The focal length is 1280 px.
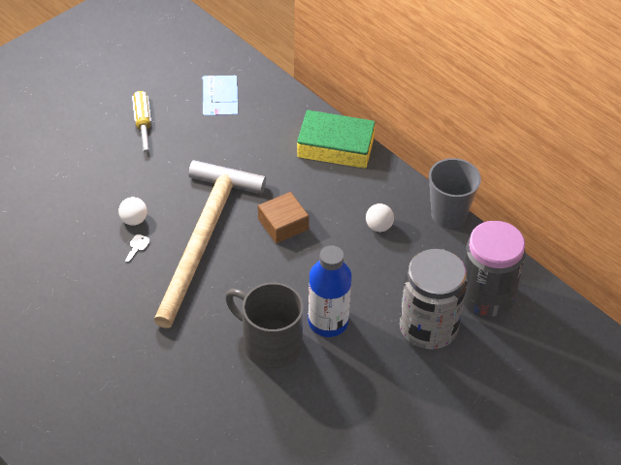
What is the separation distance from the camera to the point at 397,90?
247.7 centimetres

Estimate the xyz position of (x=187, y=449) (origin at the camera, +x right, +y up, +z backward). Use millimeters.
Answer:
(-153, -271, -1596)

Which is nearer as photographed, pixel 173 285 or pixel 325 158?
pixel 173 285

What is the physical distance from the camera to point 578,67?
6.761 ft

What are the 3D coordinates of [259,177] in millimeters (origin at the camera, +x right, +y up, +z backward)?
(-74, 79, -1854)

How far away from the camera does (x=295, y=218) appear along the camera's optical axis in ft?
5.900

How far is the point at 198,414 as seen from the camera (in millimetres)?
1629

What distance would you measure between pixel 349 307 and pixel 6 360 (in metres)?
0.460

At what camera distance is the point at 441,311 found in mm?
1629

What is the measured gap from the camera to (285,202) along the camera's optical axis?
1.816 meters

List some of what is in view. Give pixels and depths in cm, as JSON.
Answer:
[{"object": "bottle", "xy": [329, 294], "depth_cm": 163.6}, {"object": "mug", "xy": [270, 314], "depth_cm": 170.9}]

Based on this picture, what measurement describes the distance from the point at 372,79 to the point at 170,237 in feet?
2.746

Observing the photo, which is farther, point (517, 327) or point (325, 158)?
point (325, 158)

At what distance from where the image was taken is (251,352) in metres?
1.665

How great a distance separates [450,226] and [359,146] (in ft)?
0.597

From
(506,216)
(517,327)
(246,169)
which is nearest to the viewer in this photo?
(517,327)

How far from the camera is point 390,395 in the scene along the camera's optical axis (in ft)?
5.421

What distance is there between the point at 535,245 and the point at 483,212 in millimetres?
128
